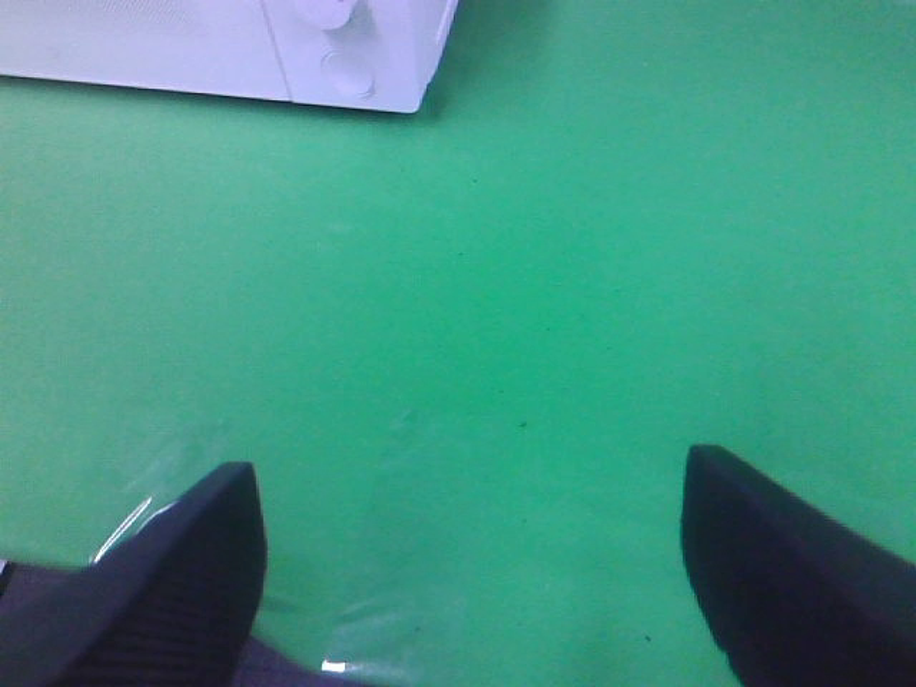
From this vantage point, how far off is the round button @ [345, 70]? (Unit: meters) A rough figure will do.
0.46 m
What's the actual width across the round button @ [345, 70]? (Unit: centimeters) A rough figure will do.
3 cm
